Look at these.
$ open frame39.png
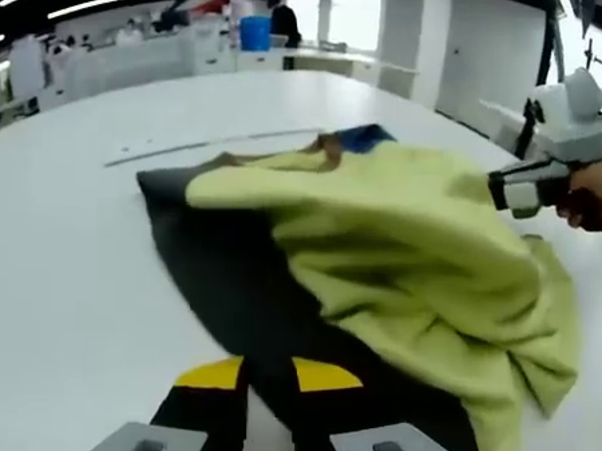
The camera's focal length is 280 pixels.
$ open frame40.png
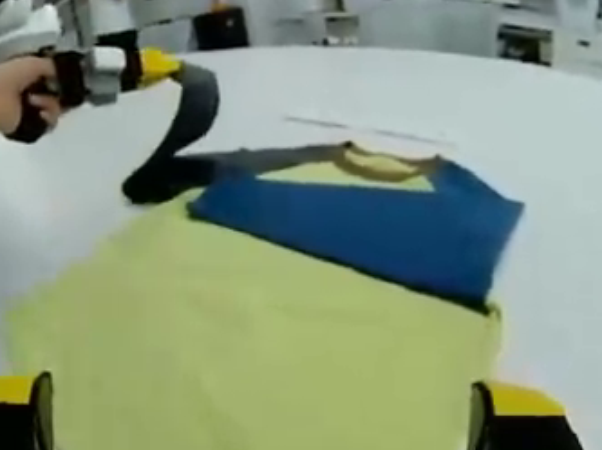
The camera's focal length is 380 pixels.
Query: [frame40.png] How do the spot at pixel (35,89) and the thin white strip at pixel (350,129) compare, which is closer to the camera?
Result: the spot at pixel (35,89)
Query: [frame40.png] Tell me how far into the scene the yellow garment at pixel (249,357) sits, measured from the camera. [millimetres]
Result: approx. 239 millimetres
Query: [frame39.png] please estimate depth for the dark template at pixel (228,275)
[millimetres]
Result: approx. 153 millimetres
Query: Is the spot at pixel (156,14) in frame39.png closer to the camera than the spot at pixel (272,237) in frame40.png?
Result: no
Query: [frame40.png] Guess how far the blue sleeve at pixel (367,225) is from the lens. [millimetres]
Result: approx. 335 millimetres
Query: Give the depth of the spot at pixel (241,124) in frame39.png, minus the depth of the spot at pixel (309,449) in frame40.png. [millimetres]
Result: 192 millimetres
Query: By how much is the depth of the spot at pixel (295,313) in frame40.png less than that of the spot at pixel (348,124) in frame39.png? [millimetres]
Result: 159 millimetres
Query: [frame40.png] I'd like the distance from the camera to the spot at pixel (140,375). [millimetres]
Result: approx. 233 millimetres
